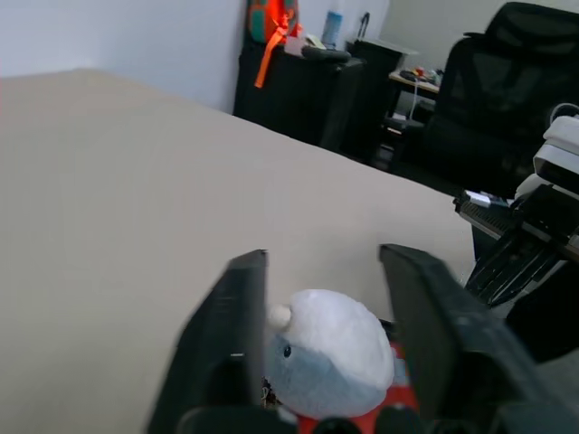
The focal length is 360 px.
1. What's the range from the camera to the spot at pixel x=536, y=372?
In this image, the depth of the spot at pixel x=536, y=372 is roughly 68 mm.
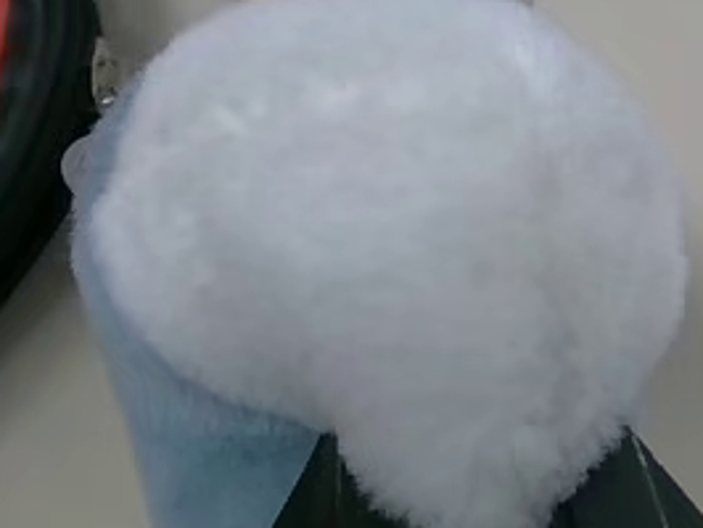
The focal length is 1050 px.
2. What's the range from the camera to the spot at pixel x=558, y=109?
In this image, the depth of the spot at pixel x=558, y=109 is roughly 77 mm.
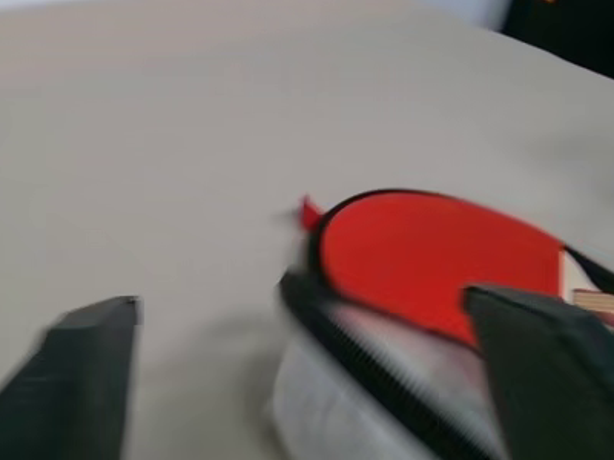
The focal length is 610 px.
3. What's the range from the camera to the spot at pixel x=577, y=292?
In this image, the depth of the spot at pixel x=577, y=292 is roughly 357 mm.
